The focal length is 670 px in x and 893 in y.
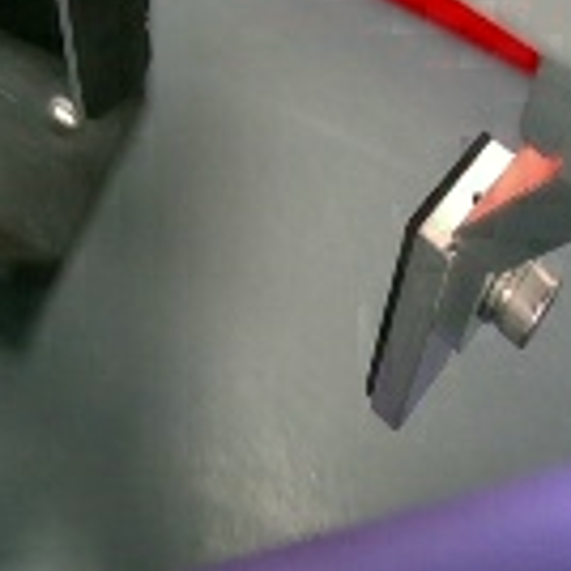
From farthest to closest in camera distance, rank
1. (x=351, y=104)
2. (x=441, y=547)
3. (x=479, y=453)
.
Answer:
(x=351, y=104) > (x=479, y=453) > (x=441, y=547)

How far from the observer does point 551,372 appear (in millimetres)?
255

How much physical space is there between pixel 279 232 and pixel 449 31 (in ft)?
0.435

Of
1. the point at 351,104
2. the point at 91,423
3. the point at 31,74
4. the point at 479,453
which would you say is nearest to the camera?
the point at 91,423

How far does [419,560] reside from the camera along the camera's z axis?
181 mm

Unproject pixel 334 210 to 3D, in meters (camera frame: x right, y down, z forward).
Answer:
(0.019, -0.022, 0.273)

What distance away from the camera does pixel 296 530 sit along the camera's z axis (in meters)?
0.211

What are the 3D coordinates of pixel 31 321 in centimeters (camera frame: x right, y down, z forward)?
(-8.9, 0.9, 22.7)

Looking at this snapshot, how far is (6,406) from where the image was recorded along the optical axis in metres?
0.211

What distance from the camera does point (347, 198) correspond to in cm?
27.8

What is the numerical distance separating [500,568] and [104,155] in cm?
17.7

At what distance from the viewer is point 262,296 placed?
249 mm

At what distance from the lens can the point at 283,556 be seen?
7.00 inches

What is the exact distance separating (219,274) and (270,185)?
41 millimetres

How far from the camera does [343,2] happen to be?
33.4 cm

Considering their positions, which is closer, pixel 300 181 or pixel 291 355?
pixel 291 355

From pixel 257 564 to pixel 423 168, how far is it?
0.535 feet

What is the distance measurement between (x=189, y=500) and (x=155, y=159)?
111mm

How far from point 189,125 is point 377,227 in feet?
0.275

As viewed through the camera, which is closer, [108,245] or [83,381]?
[83,381]

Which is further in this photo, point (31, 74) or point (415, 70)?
point (415, 70)

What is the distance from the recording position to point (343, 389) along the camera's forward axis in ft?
0.777

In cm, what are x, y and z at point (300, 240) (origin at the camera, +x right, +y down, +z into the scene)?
(0.5, -1.3, 26.4)
